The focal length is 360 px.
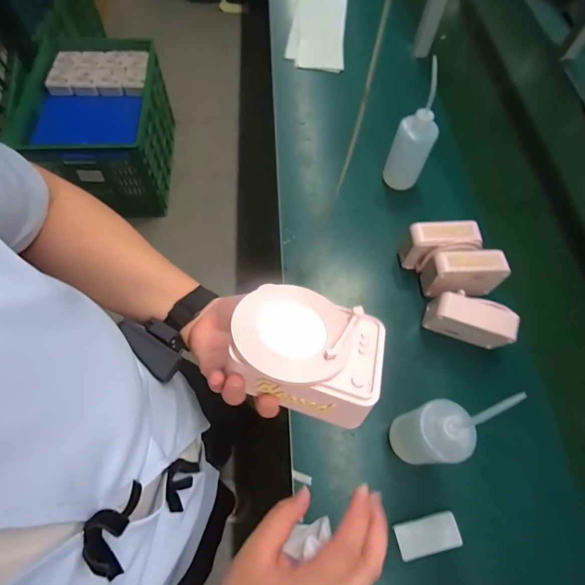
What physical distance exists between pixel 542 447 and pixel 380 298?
1.185 feet

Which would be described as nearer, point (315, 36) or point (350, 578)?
point (350, 578)

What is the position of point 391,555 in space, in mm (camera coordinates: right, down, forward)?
(150, 398, 544)

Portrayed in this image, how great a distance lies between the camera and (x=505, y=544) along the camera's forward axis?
53.5cm

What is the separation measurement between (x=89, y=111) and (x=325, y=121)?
3.711 ft

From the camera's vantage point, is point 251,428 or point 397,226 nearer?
point 397,226

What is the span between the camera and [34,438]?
17.9 cm

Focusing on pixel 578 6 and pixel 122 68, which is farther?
pixel 122 68

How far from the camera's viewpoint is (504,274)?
611 mm

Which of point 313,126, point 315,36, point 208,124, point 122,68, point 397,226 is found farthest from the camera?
point 208,124

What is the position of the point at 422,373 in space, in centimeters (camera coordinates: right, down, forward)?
(23.4, 14.6, 64.6)

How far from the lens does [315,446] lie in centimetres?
58.1

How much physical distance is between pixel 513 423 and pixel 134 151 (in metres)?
1.374

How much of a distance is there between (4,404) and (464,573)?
632mm

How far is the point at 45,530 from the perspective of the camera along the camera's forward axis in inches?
7.09

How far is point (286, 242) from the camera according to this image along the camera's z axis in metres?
0.738

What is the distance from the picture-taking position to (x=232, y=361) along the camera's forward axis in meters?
0.296

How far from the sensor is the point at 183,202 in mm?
1759

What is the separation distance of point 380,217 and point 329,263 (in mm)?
146

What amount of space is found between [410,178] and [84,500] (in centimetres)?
76.0

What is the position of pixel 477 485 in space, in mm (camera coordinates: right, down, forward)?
(309, 321, 598)

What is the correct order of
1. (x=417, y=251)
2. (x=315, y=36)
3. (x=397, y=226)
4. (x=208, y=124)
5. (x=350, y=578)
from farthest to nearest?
(x=208, y=124), (x=315, y=36), (x=397, y=226), (x=417, y=251), (x=350, y=578)

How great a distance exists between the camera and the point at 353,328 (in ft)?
1.078
